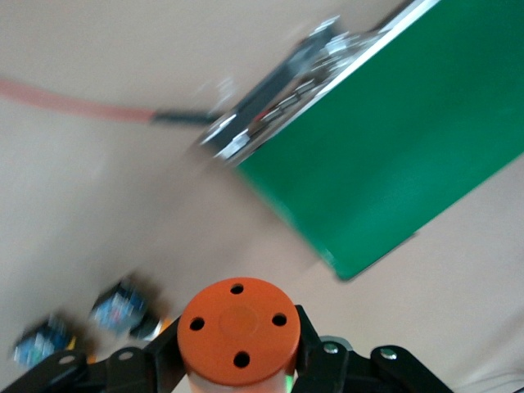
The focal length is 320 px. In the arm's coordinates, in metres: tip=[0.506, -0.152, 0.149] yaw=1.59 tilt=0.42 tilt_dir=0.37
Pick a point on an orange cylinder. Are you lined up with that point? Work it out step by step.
Orange cylinder: at (237, 331)
Where the gripper would land: (227, 190)
Gap right in the image ≈ -0.004 m
Gap up in the image ≈ 0.032 m (as if seen from straight overhead; perspective puts the point's pixel below the landing spot)
Image right, in the arm's axes = (cos(yaw), sin(yaw)) = (cos(1.59), sin(1.59)) = (-0.019, 1.000)
Image up, in the arm's axes = (-sin(yaw), cos(yaw)) = (-1.000, -0.019)
Move = gap right * image right + gap up * image up = -0.004 * (-0.019, 1.000) + 0.032 * (-1.000, -0.019) = (-0.032, -0.005) m
Goal = tip + move = (0.506, -0.152) + (-0.032, -0.005) = (0.474, -0.157) m
Distance to move = sqrt((-0.032)^2 + (-0.005)^2) = 0.032 m
Lined up (within 0.02 m)? 0.032 >= 0.02, so no
